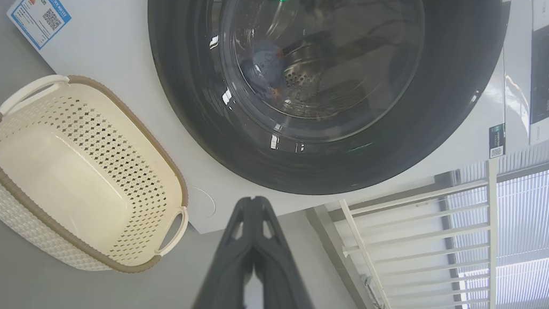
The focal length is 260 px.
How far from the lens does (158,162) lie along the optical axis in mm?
480

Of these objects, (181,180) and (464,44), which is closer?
(464,44)

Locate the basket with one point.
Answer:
[25, 195]

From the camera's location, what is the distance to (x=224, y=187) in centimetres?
54.7

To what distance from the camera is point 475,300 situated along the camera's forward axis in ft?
5.453

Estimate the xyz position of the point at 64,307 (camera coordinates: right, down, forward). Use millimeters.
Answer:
(-310, 226, 351)

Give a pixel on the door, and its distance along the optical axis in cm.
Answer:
(452, 105), 36.7 cm

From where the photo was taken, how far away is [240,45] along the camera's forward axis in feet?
1.327

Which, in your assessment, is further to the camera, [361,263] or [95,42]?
[361,263]

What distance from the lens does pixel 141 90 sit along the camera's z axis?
1.433ft

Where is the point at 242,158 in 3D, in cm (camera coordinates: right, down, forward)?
(-5.5, 0.8, 44.7)

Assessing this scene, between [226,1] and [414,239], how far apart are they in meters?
1.666

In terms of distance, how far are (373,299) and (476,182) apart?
3.464 feet

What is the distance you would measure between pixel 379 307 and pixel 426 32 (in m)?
2.056

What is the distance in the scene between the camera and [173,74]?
0.381m

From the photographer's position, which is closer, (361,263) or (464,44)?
(464,44)

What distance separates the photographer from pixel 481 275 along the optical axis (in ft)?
5.190

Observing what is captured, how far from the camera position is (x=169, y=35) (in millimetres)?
352

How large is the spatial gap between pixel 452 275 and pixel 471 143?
1631 millimetres
